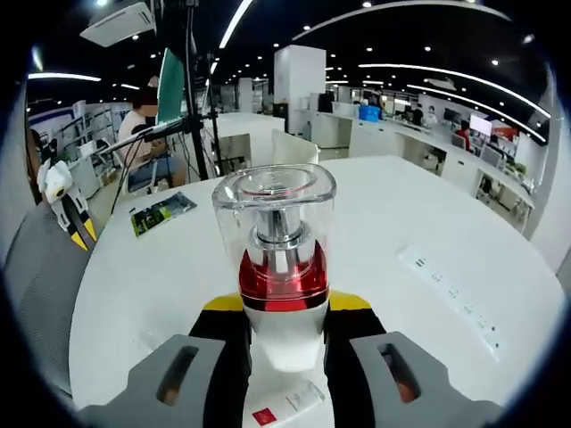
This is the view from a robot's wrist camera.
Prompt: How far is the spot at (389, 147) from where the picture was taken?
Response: Around 85 in.

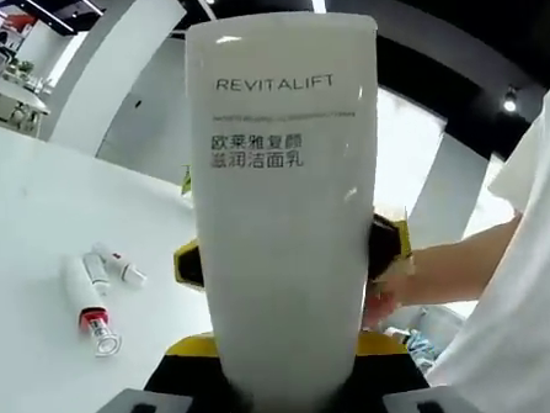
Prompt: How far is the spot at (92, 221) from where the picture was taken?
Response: Around 20 in.

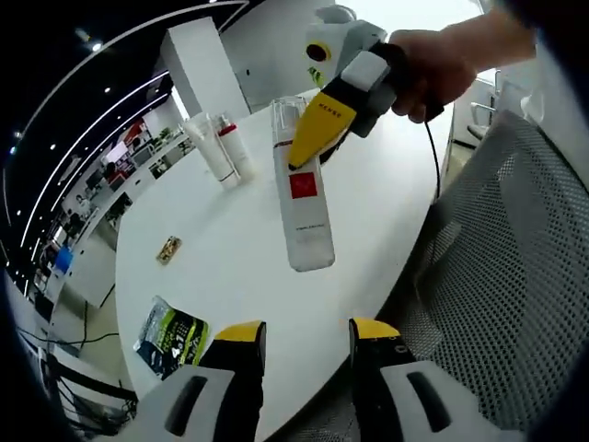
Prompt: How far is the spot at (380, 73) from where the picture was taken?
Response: Around 3 in.

